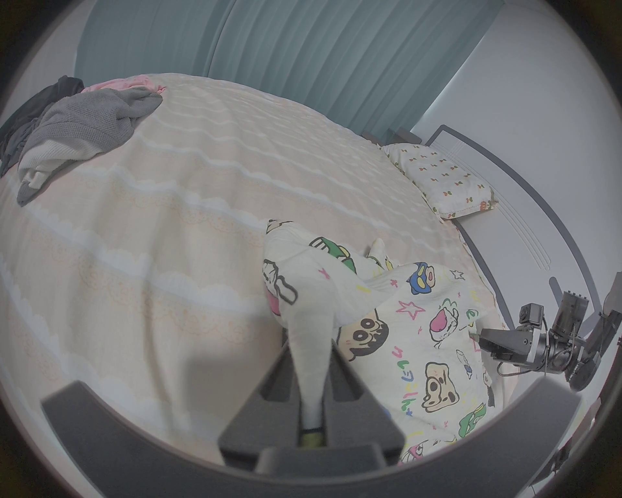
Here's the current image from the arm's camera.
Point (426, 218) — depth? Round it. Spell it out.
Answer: forty-five centimetres
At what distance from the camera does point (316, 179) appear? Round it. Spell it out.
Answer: twenty-five centimetres
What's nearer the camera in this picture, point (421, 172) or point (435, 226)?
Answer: point (435, 226)
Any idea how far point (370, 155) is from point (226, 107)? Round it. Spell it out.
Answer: fifty-six centimetres
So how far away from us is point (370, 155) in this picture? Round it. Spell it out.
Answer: sixty-three centimetres
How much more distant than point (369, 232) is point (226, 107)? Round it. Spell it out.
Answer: eight centimetres
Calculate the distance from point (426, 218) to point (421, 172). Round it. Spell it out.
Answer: forty-four centimetres
